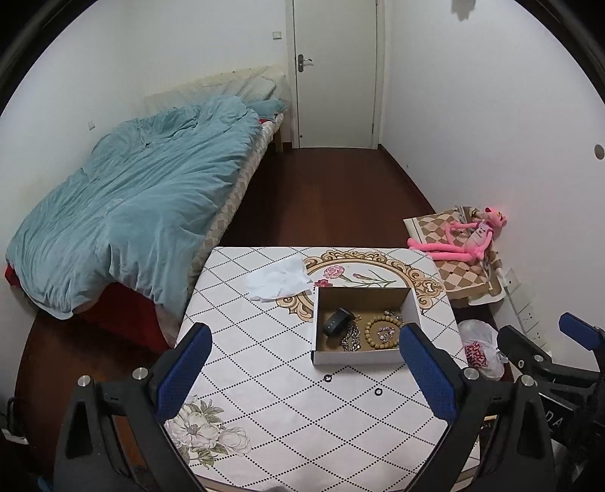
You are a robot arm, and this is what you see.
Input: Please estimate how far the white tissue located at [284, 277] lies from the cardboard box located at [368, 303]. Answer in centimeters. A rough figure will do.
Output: Around 18 cm
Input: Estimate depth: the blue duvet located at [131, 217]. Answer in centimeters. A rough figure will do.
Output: Around 41 cm
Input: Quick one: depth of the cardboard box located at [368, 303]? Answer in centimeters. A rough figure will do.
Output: Around 41 cm
